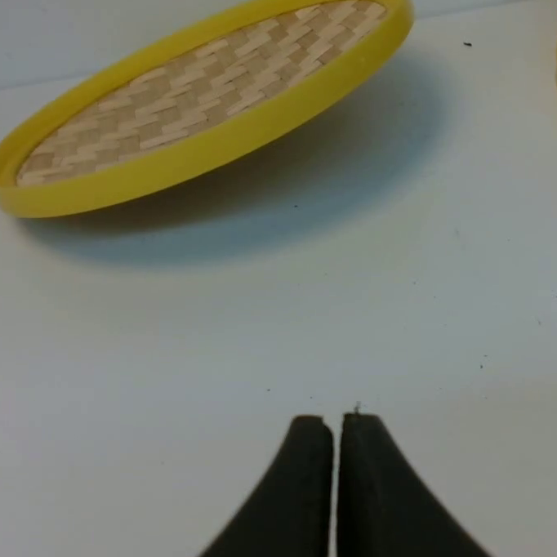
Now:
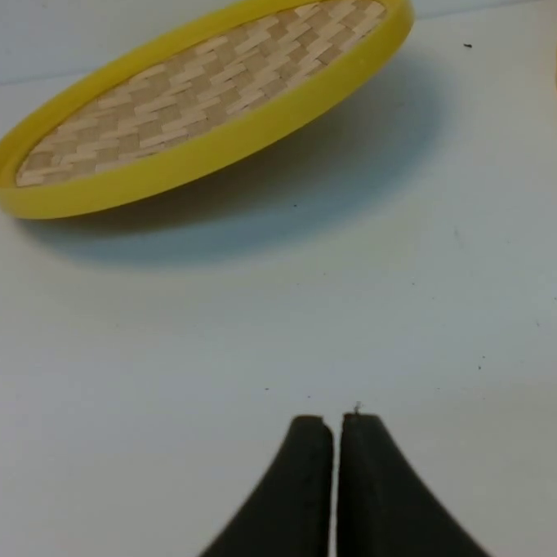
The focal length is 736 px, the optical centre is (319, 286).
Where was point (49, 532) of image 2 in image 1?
[49, 531]
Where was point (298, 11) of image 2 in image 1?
[299, 13]
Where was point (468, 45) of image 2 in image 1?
[467, 43]
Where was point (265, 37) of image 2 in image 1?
[266, 39]
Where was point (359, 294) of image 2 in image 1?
[360, 293]
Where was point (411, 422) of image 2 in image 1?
[412, 420]
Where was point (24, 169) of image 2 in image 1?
[24, 170]
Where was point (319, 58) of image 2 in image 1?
[320, 59]
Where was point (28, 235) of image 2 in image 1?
[29, 235]
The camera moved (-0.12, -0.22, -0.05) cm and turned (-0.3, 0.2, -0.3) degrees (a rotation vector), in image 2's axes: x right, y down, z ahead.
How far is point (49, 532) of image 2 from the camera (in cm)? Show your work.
Same point in image 1: (49, 531)
Lens distortion: small
Without the rotation = (49, 531) rotated by (0.3, -0.2, 0.3) degrees = (45, 526)
Shift in y = 526 - 532 = -6 px, too small to triangulate
Depth by eye ≈ 25.5 cm
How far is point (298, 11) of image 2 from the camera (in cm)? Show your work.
Same point in image 1: (299, 13)
Lens distortion: small
Without the rotation = (299, 13) rotated by (0.3, -0.2, 0.3) degrees = (298, 8)
Shift in y = 8 - 11 = -3 px, too small to triangulate
Depth by eye ≈ 47.2 cm
